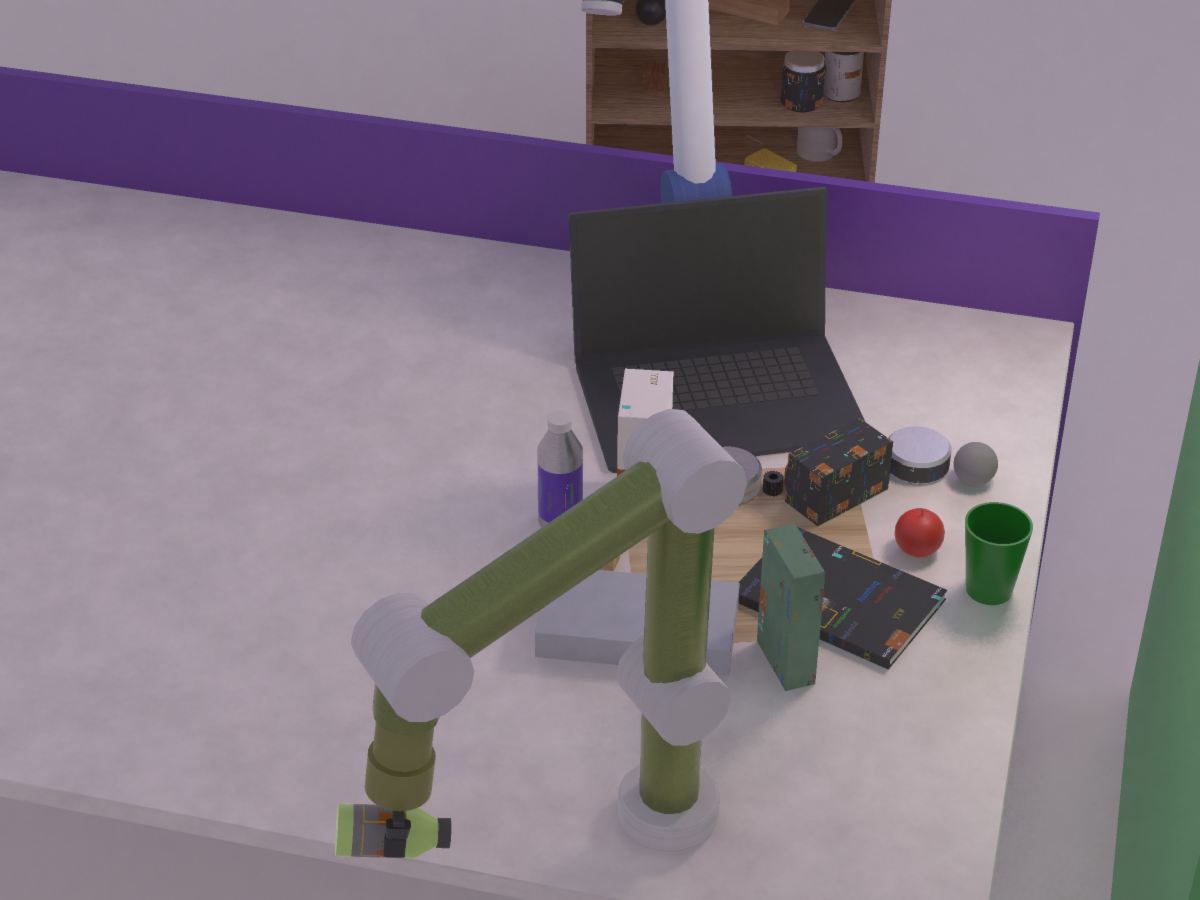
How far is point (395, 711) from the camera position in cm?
212.0

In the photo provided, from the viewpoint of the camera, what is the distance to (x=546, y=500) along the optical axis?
2.84 metres

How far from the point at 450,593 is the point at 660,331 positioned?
3.459ft

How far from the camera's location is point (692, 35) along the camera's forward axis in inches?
119.11

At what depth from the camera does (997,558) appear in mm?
2712

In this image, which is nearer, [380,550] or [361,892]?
[380,550]

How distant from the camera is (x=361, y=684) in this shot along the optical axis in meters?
2.66

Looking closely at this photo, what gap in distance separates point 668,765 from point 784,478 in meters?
0.64

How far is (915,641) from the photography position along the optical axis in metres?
2.72

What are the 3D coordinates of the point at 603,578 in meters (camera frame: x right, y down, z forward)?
(0.004, 0.154, 2.745)

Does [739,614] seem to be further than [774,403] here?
No

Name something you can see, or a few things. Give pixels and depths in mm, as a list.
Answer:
- laptop (711, 316): 3143 mm
- gear (773, 483): 2918 mm

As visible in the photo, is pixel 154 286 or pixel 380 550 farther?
pixel 154 286

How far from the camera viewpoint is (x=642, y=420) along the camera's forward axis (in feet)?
9.06

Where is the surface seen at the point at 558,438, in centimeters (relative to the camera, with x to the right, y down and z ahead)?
(-5.1, -1.4, 279.2)

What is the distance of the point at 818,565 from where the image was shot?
256.1cm

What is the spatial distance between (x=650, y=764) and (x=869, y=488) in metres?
0.64

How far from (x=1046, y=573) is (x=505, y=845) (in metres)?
1.67
